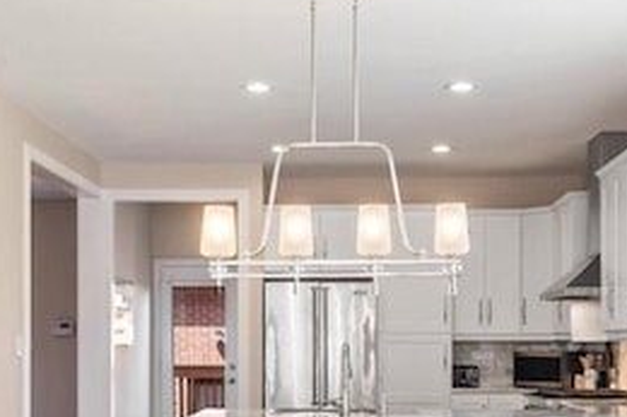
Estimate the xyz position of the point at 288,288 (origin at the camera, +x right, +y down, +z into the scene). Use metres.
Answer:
(-0.20, 0.63, 7.88)

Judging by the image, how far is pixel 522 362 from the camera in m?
8.30

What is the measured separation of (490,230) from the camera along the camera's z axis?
27.1ft

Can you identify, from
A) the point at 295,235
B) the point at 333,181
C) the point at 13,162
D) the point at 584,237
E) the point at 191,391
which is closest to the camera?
the point at 295,235

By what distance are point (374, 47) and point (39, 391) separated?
6.48 meters

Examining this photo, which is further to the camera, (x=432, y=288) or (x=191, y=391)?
(x=191, y=391)

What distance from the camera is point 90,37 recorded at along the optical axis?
15.7 ft

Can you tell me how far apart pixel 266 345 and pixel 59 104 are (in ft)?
8.75

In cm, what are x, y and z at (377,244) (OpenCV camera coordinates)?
(26, 15, 407)

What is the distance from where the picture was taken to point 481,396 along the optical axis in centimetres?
757

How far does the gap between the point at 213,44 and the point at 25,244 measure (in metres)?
2.04

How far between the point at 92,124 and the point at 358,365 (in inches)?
111

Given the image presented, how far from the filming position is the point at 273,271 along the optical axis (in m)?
7.94

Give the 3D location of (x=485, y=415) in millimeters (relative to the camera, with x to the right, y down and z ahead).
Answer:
(912, 1095, 5222)

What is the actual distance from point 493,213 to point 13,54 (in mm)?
4393

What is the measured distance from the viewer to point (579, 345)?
8.16 metres

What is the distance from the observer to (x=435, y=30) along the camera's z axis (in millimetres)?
4687

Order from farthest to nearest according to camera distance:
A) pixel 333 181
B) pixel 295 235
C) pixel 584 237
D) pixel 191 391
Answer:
pixel 191 391, pixel 333 181, pixel 584 237, pixel 295 235

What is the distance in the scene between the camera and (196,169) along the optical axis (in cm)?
802

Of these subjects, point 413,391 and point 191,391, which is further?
point 191,391

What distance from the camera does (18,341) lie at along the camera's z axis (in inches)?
235

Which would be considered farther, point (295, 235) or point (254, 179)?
point (254, 179)

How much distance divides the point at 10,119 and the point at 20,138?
18 cm
